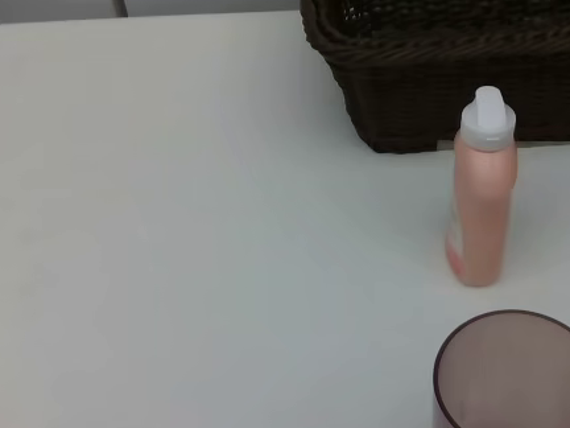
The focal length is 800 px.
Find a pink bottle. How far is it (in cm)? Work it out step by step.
Location: (484, 147)
Endpoints: (455, 184), (512, 189)
Size in the image = √((512 - 455)² + (189 - 184)²) = 57 px
True size ≈ 3.1 cm
Distance = focal length × true size / size in the image = 800 × 3.1 / 57 = 43.5 cm
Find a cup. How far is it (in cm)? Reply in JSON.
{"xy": [520, 383], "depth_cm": 36.9}
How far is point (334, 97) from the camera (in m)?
0.584
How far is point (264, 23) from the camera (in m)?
0.643
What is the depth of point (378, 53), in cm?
46.0
